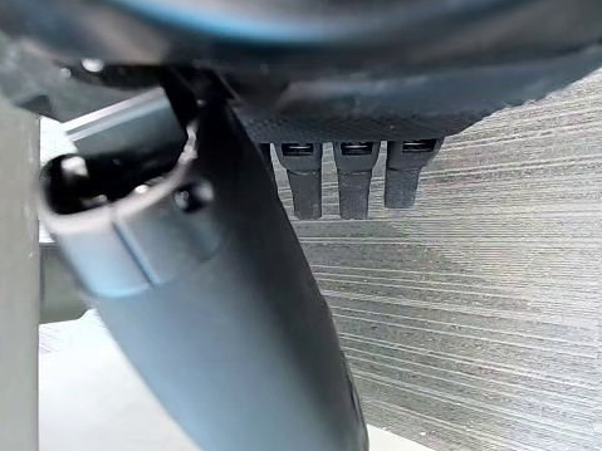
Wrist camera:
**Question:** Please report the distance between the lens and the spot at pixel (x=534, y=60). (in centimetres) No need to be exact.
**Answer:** 5 centimetres

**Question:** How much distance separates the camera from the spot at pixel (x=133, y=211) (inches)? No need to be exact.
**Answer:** 2 inches

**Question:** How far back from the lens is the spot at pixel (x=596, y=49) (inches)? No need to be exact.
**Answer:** 2 inches

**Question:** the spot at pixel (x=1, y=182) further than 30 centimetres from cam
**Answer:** No

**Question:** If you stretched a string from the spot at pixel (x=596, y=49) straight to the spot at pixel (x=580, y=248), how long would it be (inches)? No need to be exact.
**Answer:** 22 inches

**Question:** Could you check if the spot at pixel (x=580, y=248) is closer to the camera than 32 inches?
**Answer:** Yes

